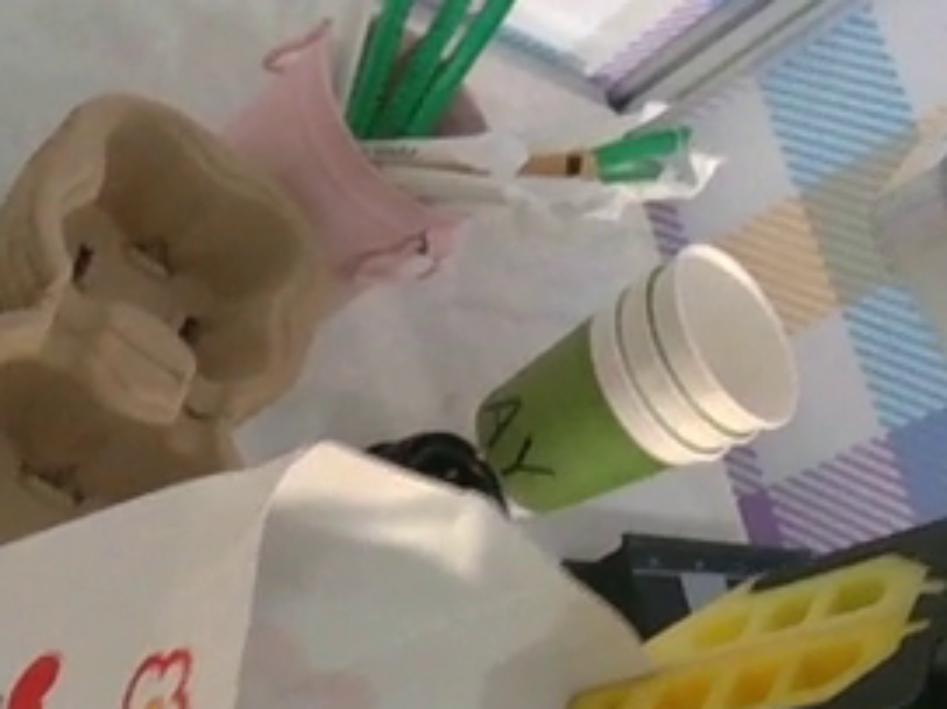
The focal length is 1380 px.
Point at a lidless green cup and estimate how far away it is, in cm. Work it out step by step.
Position in the image: (676, 371)
Edges: (590, 319), (677, 463)
Apparent span = √((677 - 590)² + (463 - 319)²) = 168 px
Actual span ≈ 7.4 cm
Depth = focal length · actual span / apparent span = 1380 · 7.4 / 168 = 60.8 cm
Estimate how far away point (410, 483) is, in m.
0.182
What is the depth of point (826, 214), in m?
0.897
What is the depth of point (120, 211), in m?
0.492
